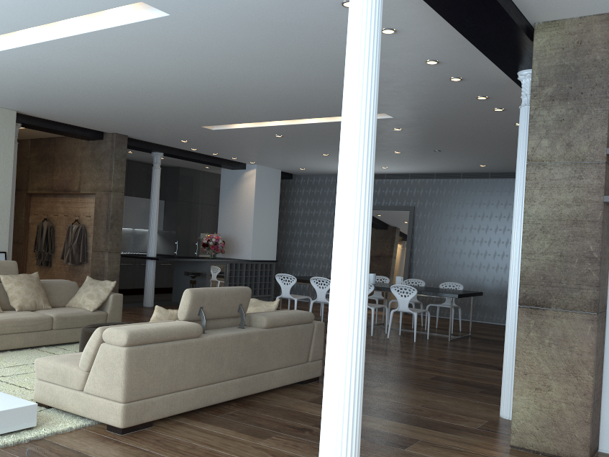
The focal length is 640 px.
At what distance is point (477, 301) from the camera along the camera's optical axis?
1283 cm

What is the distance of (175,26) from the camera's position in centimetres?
505

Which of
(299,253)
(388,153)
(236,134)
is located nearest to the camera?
(236,134)

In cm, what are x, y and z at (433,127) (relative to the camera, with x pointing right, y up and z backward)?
(171, 134, -852)

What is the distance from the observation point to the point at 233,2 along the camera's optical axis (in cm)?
447

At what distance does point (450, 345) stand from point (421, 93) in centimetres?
411

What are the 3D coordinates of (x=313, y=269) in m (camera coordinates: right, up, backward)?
(0.22, -0.96, -14.97)

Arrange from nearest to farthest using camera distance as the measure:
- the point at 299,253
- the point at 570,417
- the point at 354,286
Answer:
the point at 354,286, the point at 570,417, the point at 299,253

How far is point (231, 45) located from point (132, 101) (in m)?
2.95

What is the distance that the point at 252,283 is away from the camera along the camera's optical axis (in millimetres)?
13932

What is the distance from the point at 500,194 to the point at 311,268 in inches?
183

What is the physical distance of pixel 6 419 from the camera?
13.1 ft

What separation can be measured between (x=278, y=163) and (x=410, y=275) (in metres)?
3.68

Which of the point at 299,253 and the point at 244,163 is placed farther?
the point at 299,253

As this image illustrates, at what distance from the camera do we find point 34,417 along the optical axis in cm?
415

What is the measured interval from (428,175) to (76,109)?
24.8 ft

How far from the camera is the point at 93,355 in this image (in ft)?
14.3

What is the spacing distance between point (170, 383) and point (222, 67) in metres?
3.11

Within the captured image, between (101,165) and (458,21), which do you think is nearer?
(458,21)

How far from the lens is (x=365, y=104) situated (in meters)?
2.85

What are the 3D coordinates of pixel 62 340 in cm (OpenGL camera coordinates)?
(-277, -128, -721)

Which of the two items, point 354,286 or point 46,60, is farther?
point 46,60

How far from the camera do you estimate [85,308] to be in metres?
7.65
